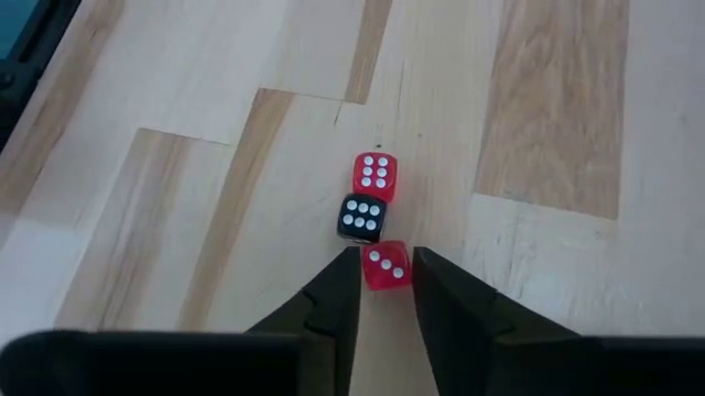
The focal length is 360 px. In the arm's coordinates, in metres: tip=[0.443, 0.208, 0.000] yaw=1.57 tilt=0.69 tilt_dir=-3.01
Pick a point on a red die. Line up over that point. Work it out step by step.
Red die: at (375, 174)
Going straight down, the gripper lands at: (390, 261)
Gap right in the picture: about -0.004 m
Gap up in the picture: about 0.027 m
Picture right, in the arm's axes = (cos(yaw), sin(yaw)) = (cos(1.57), sin(1.57)) = (0.001, 1.000)
Picture up, in the arm's axes = (-sin(yaw), cos(yaw)) = (-1.000, 0.001)
Move = gap right * picture right + gap up * picture up = -0.004 * (0.001, 1.000) + 0.027 * (-1.000, 0.001) = (-0.027, -0.004) m
Target = tip + move = (0.443, 0.208) + (-0.027, -0.004) = (0.416, 0.204) m
Length of the move = sqrt((-0.027)^2 + (-0.004)^2) = 0.027 m
Lined up before moving (within 0.02 m)? 0.027 >= 0.02, so no
